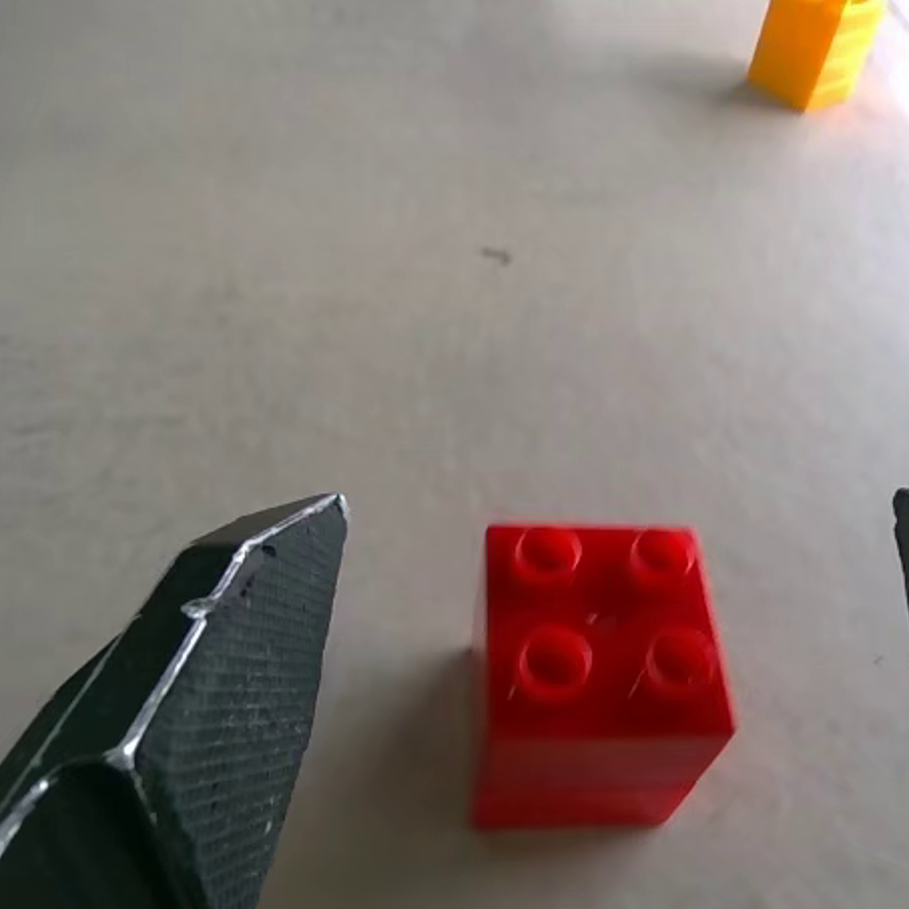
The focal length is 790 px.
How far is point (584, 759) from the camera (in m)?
0.10
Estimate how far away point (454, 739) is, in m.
0.12
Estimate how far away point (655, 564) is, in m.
0.11
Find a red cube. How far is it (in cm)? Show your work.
Pixel: (598, 671)
Edges: (482, 675), (726, 682)
Size in pixels = sqrt((726 - 482)^2 + (682 - 675)^2) = 244 px
Physical size: about 3.1 cm
Depth = focal length * physical size / size in pixels = 790 * 3.1 / 244 = 10.0 cm
